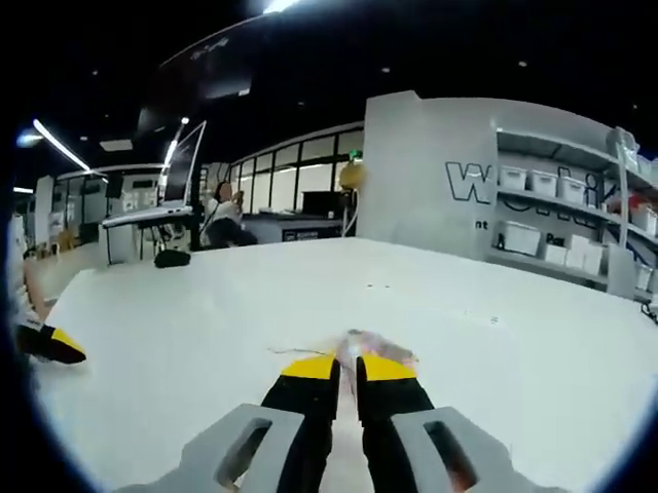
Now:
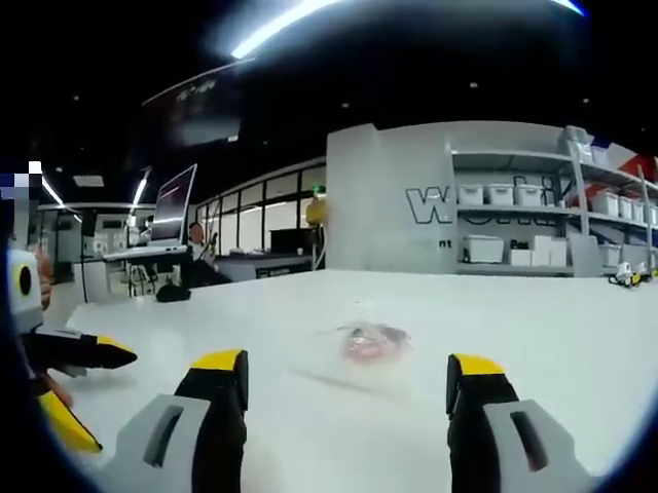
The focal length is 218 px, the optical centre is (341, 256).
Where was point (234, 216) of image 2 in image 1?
[268, 175]
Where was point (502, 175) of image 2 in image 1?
[546, 163]
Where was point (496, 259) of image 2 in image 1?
[530, 251]
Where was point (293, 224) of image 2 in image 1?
[327, 186]
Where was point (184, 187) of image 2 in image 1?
[192, 147]
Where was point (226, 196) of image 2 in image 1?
[261, 156]
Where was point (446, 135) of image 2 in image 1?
[492, 110]
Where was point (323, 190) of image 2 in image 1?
[360, 155]
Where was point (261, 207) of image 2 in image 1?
[296, 168]
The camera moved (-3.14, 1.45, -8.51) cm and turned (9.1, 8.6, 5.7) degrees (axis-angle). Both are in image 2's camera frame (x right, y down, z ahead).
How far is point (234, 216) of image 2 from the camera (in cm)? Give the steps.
Same point in image 1: (268, 175)
Lens distortion: too large to triangulate
Depth ≈ 453.7 cm
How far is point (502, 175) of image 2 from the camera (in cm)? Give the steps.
Same point in image 1: (546, 163)
Lens distortion: too large to triangulate
Depth ≈ 196.4 cm
